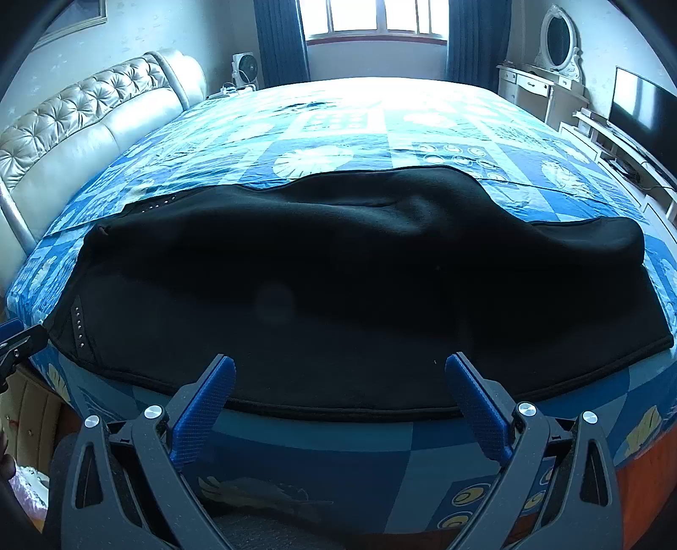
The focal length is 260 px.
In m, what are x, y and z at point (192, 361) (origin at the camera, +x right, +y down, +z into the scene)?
(-0.111, 0.057, 0.163)

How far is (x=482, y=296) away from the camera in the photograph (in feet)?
0.590

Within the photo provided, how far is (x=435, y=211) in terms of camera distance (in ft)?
0.620

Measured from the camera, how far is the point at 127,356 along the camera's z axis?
0.532 feet

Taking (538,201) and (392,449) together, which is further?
(538,201)

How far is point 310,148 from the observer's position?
39.8 centimetres

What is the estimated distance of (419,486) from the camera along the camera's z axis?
0.359ft

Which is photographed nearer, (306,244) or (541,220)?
(306,244)

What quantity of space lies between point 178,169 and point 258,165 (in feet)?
0.806

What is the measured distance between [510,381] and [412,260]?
0.373ft

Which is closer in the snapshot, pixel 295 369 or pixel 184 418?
pixel 184 418

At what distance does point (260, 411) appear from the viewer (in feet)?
0.471

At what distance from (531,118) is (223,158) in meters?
1.052

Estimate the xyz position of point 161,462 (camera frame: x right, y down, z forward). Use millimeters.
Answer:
(-45, 45, 41)

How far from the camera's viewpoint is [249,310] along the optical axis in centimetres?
18.8

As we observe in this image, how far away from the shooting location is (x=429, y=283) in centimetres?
19.1

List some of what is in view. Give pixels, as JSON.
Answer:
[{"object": "TV", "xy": [639, 106]}]

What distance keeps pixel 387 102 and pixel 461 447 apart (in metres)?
0.815
